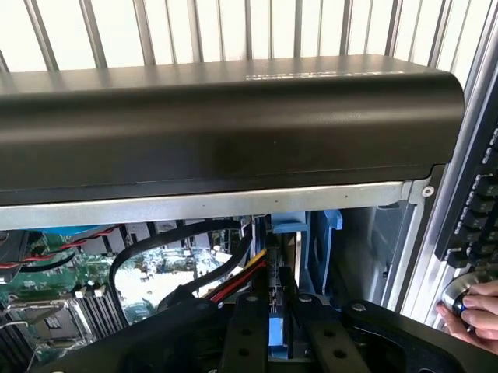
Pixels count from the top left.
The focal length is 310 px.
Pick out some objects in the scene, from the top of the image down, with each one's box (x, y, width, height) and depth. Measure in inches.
- blue plastic bracket: [304, 210, 38, 85], 7.5 in
- blue plastic bracket: [271, 211, 37, 23], 5.6 in
- black cable: [109, 220, 131, 105], 7.1 in
- red and black cable: [0, 225, 121, 44], 5.5 in
- green circuit board: [0, 234, 221, 130], 13.5 in
- black cable: [20, 253, 55, 20], 12.1 in
- black heat sink: [77, 292, 47, 48], 14.5 in

